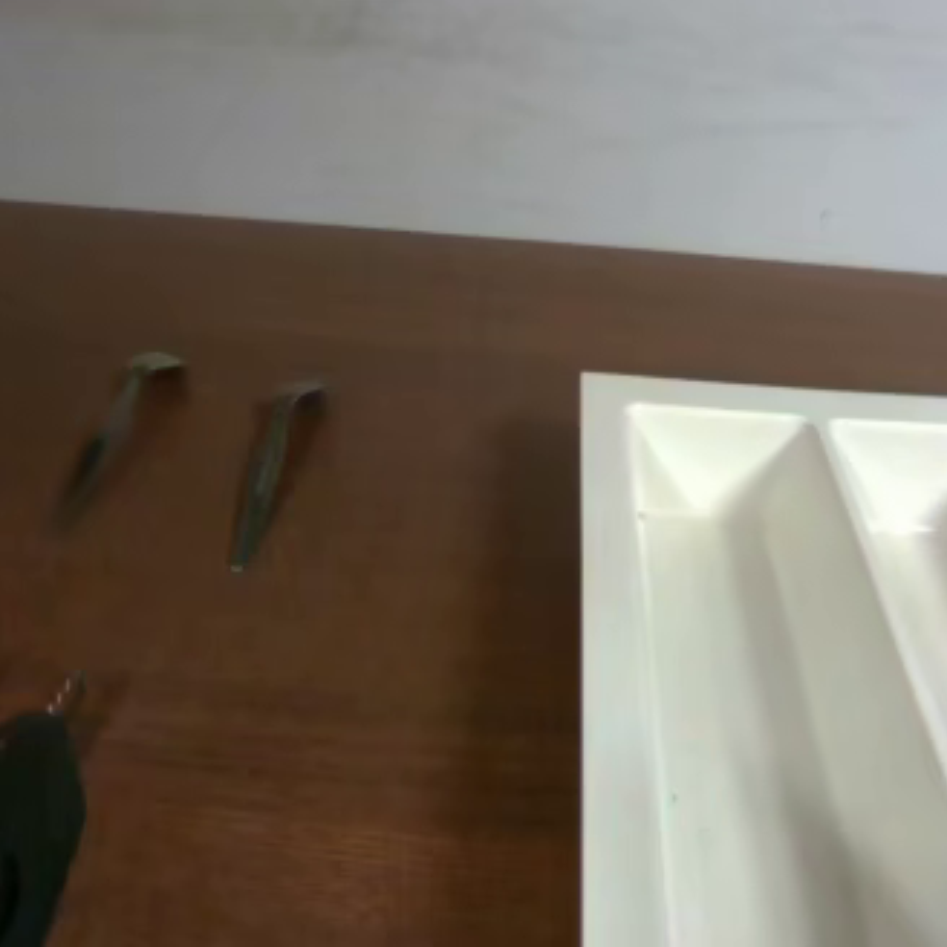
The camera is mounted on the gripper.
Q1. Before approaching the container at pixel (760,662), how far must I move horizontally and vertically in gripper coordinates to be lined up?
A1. 80 mm to the right, then 141 mm down

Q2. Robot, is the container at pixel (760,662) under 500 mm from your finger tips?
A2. Yes

